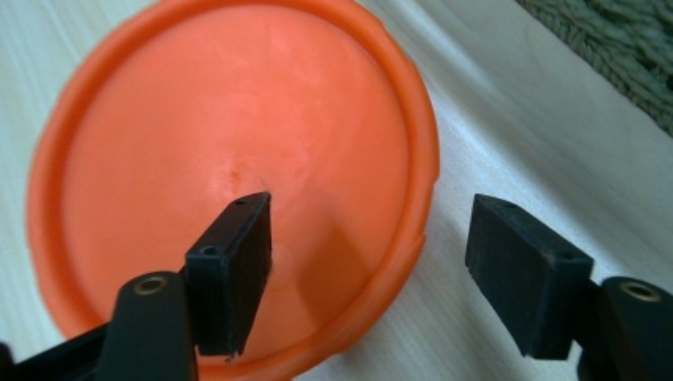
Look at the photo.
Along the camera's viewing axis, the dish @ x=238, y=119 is 13.7 cm out.
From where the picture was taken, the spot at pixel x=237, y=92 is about 13.8 cm away.
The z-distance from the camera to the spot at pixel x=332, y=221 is 12.1 cm.
